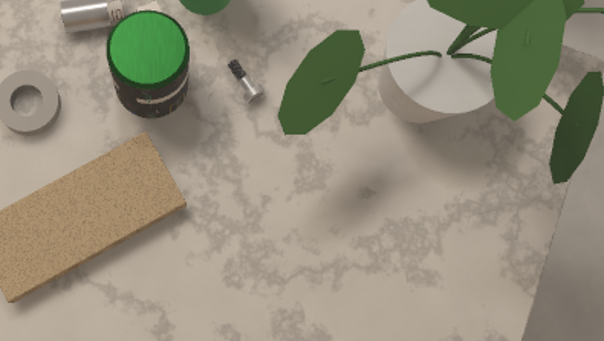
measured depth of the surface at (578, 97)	68.1 centimeters.
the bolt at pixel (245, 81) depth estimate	81.4 centimeters.
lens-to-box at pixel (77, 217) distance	75.5 centimeters.
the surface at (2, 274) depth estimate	73.6 centimeters.
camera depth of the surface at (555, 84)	87.8 centimeters.
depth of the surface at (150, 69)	70.7 centimeters.
